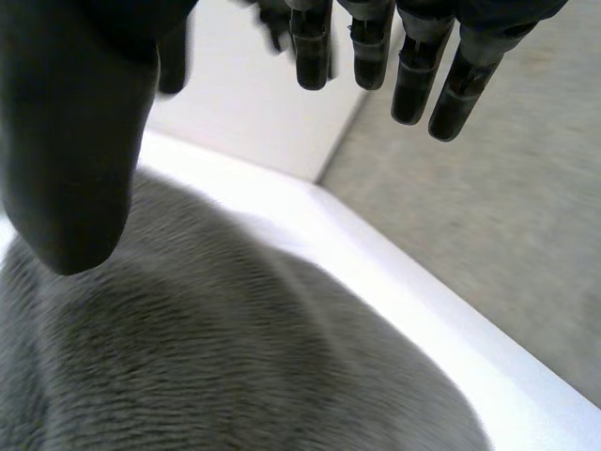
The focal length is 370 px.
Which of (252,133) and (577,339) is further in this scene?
(252,133)

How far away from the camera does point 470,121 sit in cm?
68.1

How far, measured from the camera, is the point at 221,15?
60.5 centimetres

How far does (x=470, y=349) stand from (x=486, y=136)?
0.387 metres

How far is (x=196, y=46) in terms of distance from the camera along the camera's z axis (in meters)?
0.609

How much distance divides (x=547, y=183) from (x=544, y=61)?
0.682ft

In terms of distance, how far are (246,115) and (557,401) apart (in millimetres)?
662

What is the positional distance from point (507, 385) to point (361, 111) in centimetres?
65.3

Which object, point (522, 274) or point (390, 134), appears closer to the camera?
point (522, 274)

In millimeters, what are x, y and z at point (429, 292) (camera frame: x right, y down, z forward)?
(211, 112, 588)

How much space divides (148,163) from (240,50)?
284 millimetres

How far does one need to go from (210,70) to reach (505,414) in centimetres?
64.3

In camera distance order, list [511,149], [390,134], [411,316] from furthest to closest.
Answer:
[390,134] > [511,149] > [411,316]

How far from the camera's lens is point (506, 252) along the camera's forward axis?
0.603 meters

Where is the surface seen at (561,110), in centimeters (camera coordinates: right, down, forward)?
(41.6, -17.7, 57.7)

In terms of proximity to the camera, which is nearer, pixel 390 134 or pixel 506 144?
pixel 506 144

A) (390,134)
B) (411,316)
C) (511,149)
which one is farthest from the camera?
(390,134)

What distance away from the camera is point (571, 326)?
1.725 feet

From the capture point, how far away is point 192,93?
0.649 m

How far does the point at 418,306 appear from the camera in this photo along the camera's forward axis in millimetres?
508

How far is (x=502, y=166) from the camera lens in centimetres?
62.8

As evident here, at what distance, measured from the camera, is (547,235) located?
56.4cm

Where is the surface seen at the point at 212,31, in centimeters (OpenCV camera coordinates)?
(-14.1, -31.8, 61.2)
